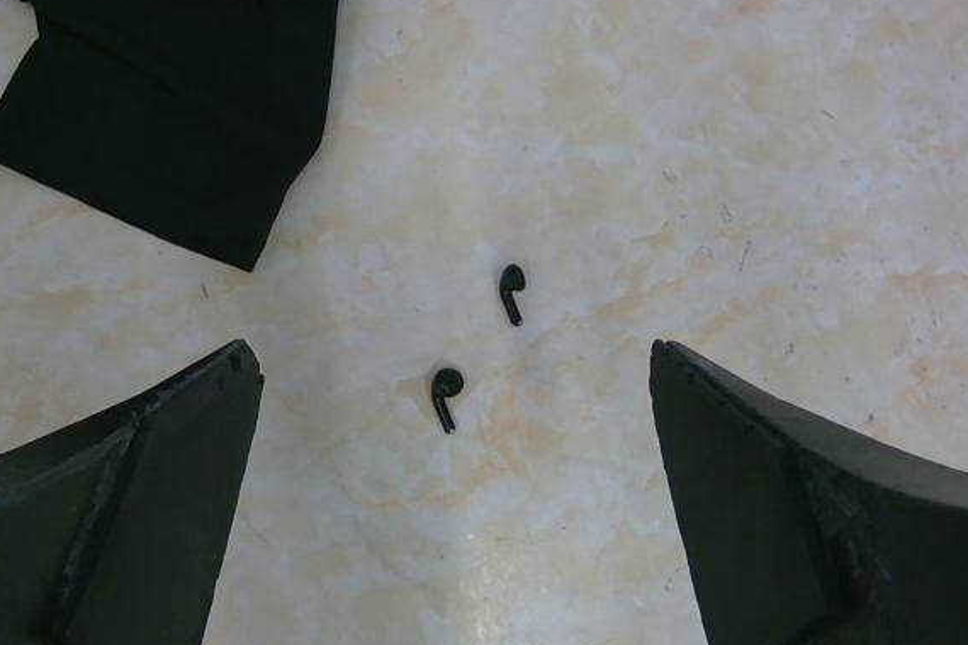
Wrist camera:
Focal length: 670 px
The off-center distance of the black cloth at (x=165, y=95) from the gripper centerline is 0.16 m to the left.
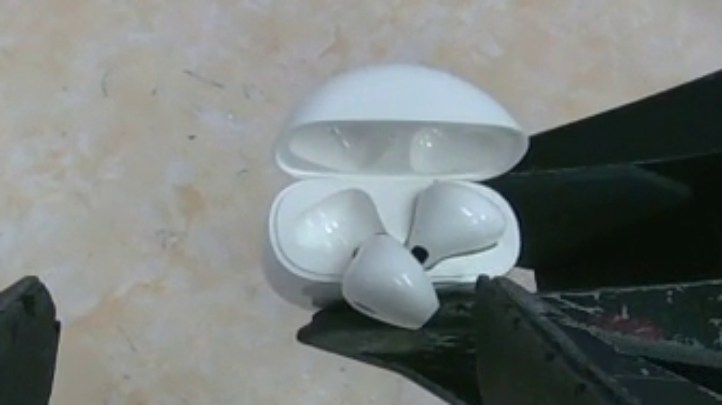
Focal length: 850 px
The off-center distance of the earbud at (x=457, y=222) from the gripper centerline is 0.03 m to the right.
